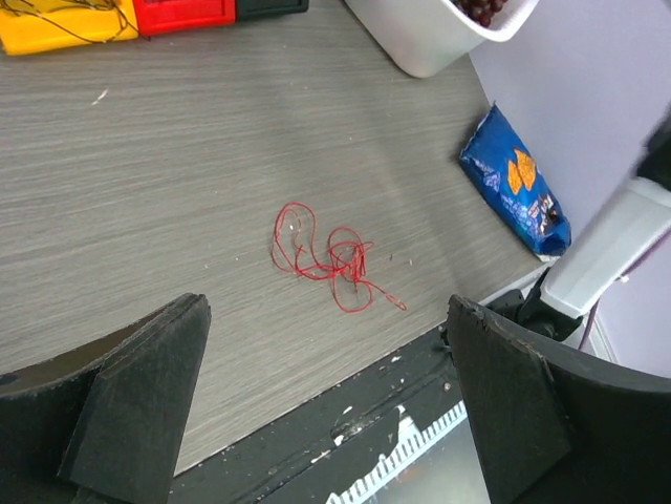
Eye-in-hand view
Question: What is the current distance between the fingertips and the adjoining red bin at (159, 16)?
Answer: 42.7cm.

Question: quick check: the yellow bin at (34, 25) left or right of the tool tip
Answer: Left.

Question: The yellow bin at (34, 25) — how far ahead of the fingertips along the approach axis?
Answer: 30.5cm.

